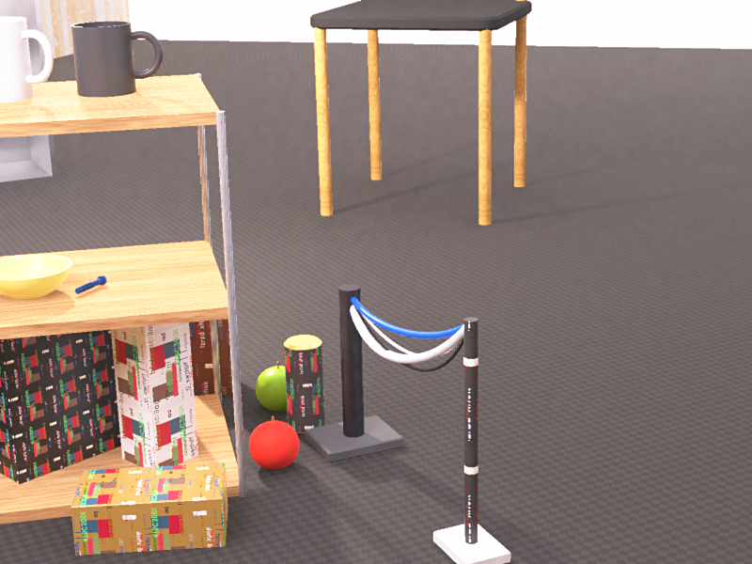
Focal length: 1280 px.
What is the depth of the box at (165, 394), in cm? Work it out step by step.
True size ≈ 9.8 cm
Endpoints: (118, 399), (193, 392)
Apparent size = sqrt((193 - 118)^2 + (399 - 392)^2) = 75 px
Depth = focal length * true size / apparent size = 1280 * 9.8 / 75 = 167.3 cm
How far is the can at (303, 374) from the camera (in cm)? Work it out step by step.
True size ≈ 13.3 cm
Endpoints: (302, 335), (306, 429)
Apparent size = sqrt((306 - 302)^2 + (429 - 335)^2) = 94 px
Depth = focal length * true size / apparent size = 1280 * 13.3 / 94 = 181.1 cm
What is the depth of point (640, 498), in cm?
160.6
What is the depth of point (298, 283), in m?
2.50
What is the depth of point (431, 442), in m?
1.78
